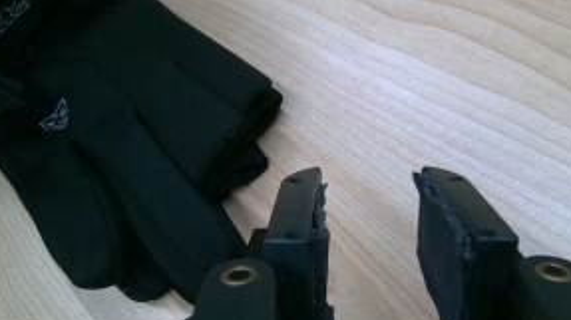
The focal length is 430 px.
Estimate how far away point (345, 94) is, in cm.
18.4
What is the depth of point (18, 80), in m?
0.19
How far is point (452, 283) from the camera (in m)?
0.08
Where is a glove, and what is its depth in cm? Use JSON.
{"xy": [124, 148], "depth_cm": 16.3}
